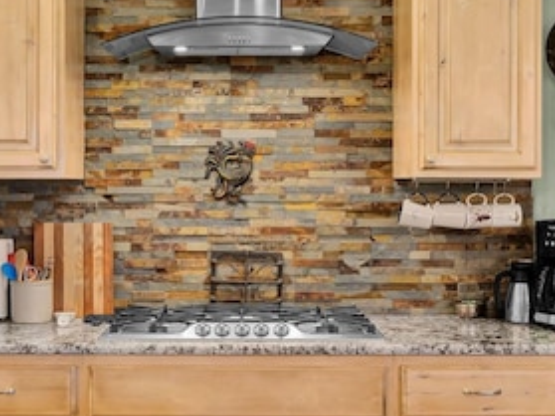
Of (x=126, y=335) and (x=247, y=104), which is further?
(x=247, y=104)

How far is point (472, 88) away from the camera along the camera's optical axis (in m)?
3.10

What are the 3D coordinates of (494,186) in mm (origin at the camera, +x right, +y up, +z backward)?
(819, 82, -3461)

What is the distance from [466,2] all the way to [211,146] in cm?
106

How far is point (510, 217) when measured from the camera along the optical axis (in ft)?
10.9

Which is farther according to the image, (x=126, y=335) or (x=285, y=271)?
(x=285, y=271)

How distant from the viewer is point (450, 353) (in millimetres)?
2795

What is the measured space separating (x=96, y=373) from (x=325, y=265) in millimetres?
1117

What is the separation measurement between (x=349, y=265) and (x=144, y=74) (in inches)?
43.1

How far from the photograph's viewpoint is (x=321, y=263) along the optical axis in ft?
11.4

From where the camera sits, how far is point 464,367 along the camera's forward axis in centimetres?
281

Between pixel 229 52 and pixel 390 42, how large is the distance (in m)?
0.65

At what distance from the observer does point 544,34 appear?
3.42m

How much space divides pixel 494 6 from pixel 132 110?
1.37 meters

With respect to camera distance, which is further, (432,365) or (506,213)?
(506,213)

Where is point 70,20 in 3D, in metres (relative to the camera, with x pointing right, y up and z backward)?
(-0.74, 0.67, -3.08)

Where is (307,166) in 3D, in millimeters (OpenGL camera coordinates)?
(112, 163, -3464)

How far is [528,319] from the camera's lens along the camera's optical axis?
3.25 meters

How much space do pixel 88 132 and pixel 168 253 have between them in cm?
57

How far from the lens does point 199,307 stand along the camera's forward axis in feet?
11.0

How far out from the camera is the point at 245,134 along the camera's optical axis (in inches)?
135
